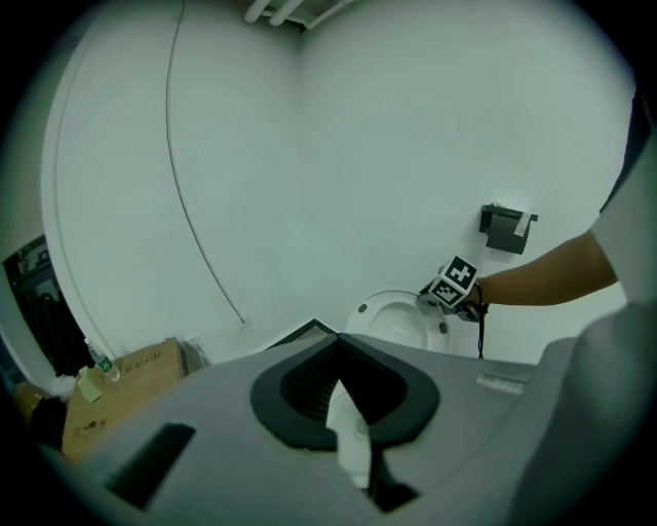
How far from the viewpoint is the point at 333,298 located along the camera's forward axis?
112.6cm

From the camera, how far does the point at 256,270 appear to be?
3.041 feet

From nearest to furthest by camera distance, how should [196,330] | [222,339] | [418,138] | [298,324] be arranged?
[418,138], [196,330], [222,339], [298,324]

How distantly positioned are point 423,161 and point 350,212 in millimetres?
429

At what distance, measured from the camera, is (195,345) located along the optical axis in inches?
27.12

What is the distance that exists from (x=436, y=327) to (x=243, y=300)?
3.336ft

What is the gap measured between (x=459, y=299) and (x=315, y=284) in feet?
3.45

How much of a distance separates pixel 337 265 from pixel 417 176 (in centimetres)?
67.3

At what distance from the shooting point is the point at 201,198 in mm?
617

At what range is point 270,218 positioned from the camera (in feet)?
3.03

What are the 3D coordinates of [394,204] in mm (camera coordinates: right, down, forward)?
(284, -251, 644)

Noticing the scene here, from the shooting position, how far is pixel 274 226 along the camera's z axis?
0.96 meters

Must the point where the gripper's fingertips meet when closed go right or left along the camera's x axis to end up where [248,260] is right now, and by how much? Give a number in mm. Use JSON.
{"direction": "left", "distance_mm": 509}

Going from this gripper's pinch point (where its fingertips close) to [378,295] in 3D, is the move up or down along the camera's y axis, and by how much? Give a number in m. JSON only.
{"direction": "down", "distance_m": 0.063}

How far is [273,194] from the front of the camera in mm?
899

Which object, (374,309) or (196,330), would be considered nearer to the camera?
(374,309)

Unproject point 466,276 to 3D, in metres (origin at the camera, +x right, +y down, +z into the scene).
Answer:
(0.258, 0.030, 0.240)

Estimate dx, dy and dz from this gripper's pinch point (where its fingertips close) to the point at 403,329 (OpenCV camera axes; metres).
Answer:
(0.237, 0.178, 0.361)

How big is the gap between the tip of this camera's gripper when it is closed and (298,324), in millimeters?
1310

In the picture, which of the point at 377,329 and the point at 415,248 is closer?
the point at 377,329

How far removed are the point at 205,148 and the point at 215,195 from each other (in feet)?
0.85

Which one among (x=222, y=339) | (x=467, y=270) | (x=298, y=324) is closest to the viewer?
(x=467, y=270)

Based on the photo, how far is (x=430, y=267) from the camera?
61.0 cm

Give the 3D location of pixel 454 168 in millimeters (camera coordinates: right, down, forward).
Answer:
(454, -340, 433)

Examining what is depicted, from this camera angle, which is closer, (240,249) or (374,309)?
(374,309)

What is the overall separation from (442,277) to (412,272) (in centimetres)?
45.2

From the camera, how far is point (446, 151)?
42.9 cm
